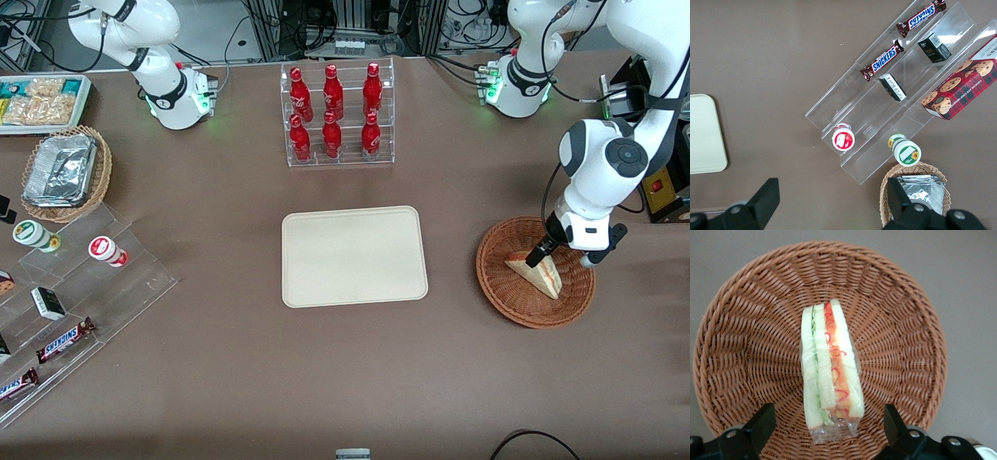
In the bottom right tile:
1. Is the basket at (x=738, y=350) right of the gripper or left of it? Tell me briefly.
Confirmed: left.
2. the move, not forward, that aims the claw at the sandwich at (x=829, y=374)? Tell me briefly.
Move 0.1 cm left and 2.7 cm up.
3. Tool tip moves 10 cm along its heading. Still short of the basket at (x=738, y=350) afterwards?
no
